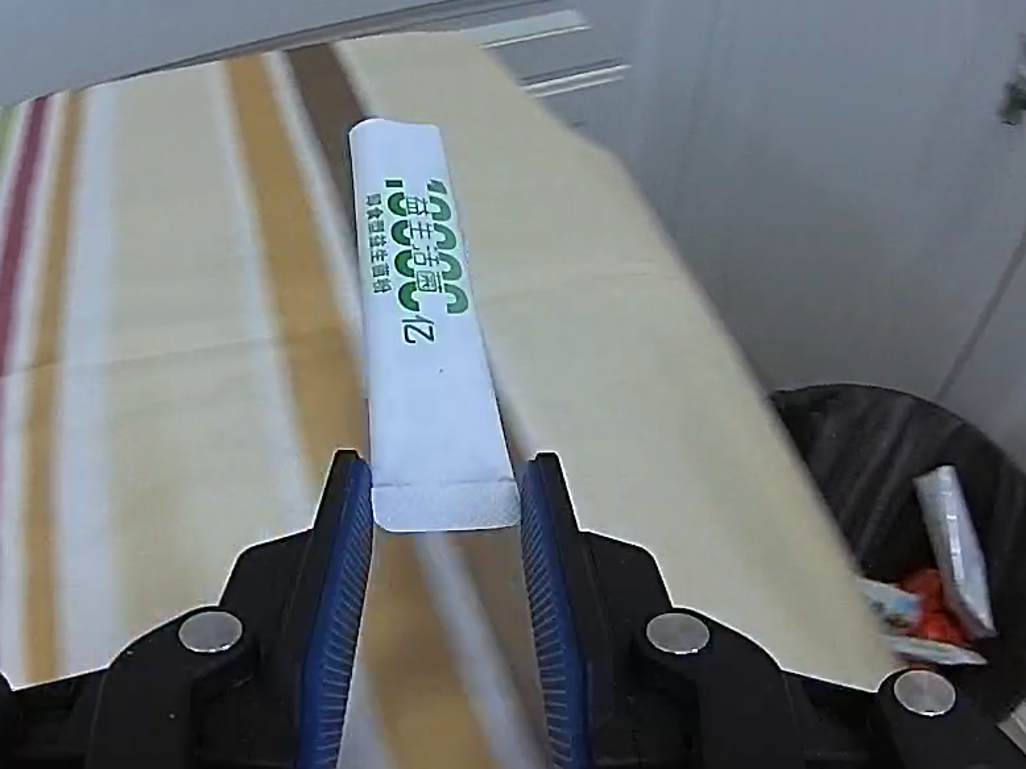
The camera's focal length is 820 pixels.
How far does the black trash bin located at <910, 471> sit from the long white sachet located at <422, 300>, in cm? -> Approximately 52 centimeters.
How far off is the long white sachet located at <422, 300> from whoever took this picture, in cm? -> Somewhere near 14 centimeters.
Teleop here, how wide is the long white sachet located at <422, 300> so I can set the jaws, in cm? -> Roughly 2 centimeters.
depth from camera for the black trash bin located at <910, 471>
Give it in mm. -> 511 millimeters or so.
